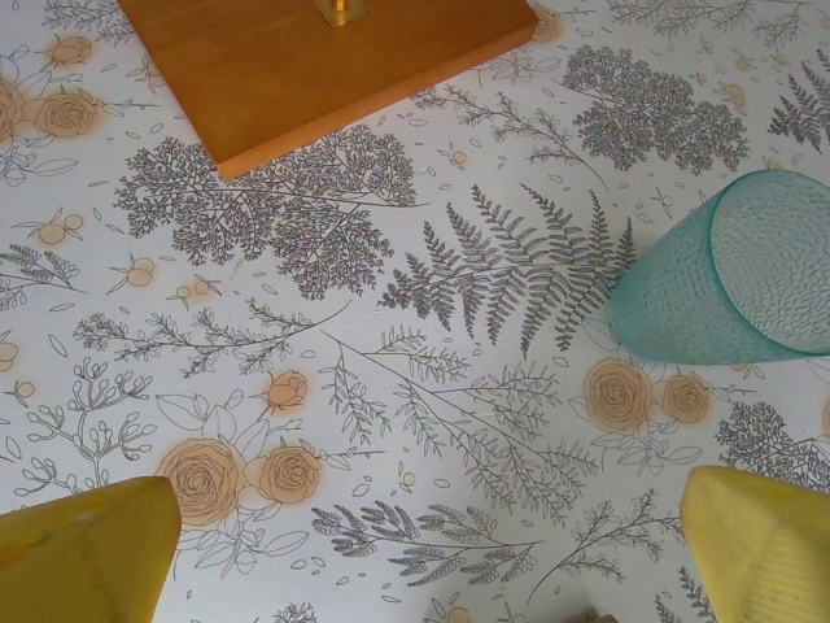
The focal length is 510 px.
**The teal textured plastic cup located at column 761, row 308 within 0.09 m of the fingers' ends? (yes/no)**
No

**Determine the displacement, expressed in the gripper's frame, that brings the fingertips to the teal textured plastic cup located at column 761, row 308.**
Right: 0.159 m, down: 0.029 m, forward: 0.144 m

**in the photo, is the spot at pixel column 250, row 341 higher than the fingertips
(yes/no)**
Yes

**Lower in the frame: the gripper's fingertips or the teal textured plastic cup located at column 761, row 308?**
The gripper's fingertips

